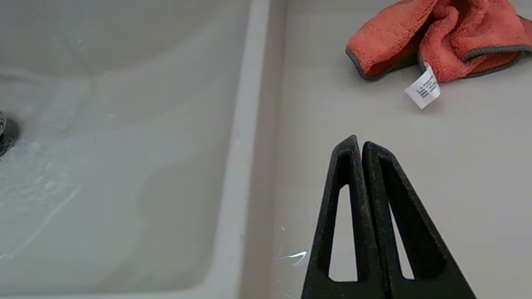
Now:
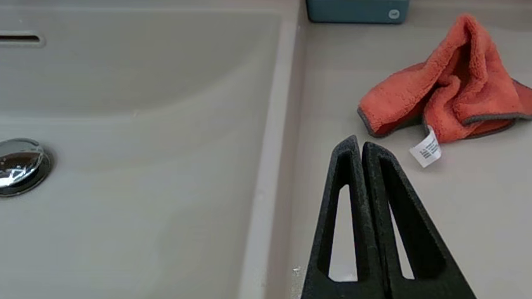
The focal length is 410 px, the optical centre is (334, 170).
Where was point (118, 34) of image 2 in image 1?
out of view
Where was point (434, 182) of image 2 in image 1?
[432, 125]
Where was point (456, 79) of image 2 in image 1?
[453, 10]
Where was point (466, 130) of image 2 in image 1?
[466, 67]
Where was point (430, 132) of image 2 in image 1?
[428, 69]
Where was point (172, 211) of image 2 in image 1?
[148, 174]
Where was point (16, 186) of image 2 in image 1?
out of view
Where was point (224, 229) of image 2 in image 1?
[204, 189]
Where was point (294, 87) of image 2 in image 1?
[274, 28]
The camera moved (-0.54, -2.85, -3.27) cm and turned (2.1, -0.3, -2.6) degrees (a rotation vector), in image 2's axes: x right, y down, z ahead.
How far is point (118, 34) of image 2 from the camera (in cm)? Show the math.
Same point in image 1: out of view, so can't triangulate
Depth ≈ 39.8 cm
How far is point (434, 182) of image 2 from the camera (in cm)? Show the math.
Same point in image 1: (432, 125)
Lens distortion: small
Corrected for the turn = (432, 125) rotated by (-2.1, 0.3, 2.6) degrees = (436, 145)
Disparity in y = 145 − 182 = -37 px
Pixels from centre = 145 − 170 = -25 px
Depth = (focal length × move down − pixels from centre × move ahead) ÷ disparity = (410 × (-2.85) − (-25) × (-3.27)) ÷ (-37) = (-1168.5 − 81.75) ÷ (-37) = -1250.25 ÷ (-37) = 33.8 cm
